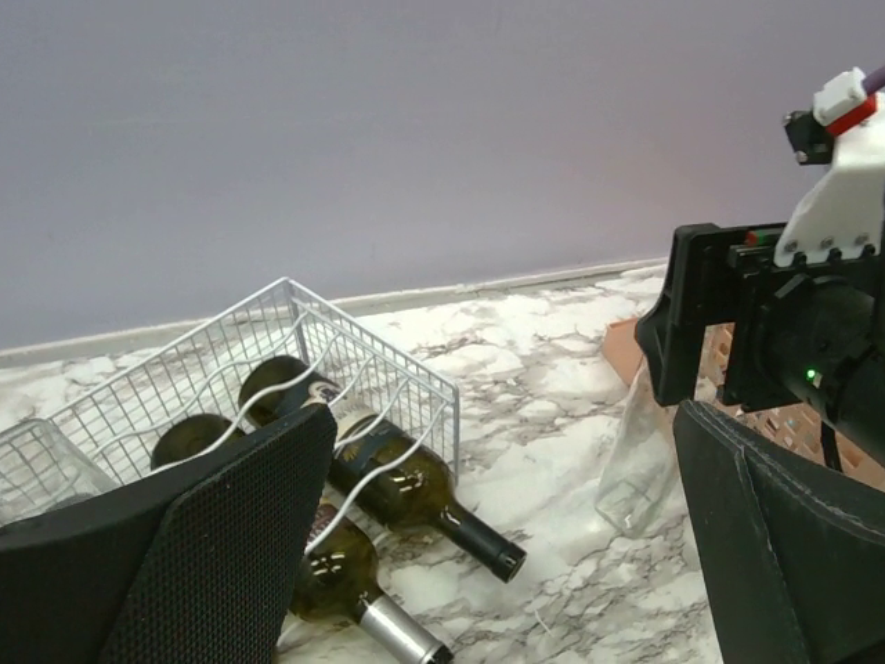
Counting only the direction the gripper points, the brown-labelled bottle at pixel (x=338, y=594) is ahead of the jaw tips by 55 millimetres.
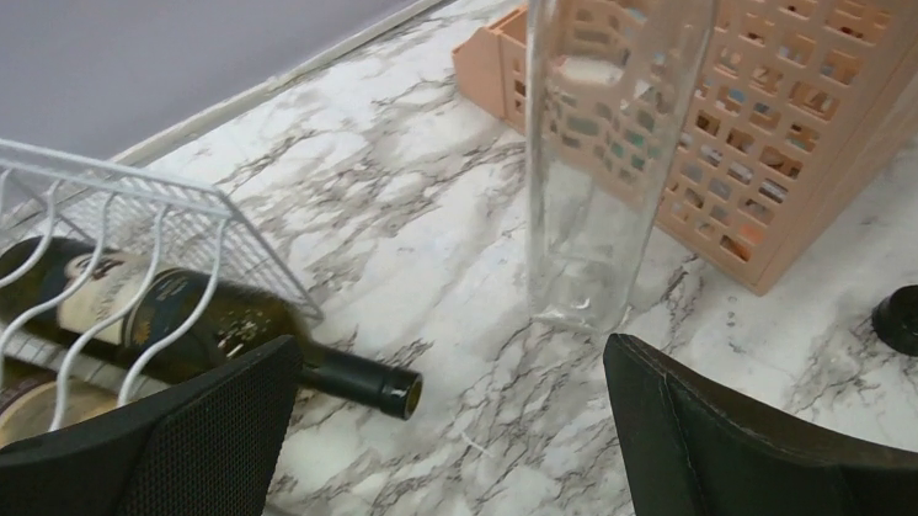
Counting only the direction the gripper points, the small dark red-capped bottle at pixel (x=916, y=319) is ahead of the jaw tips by 100 millimetres.
